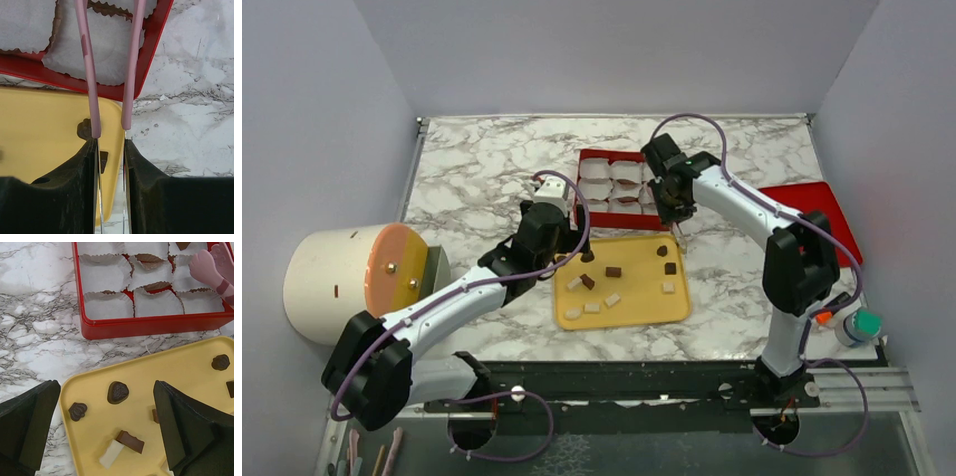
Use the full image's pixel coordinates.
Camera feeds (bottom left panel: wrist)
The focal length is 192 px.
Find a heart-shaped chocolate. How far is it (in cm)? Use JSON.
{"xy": [118, 392], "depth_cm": 26.5}
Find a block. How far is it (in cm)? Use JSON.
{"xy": [130, 441], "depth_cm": 25.1}
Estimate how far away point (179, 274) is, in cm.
34.0
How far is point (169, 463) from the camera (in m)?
0.11
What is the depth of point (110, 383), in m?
0.28
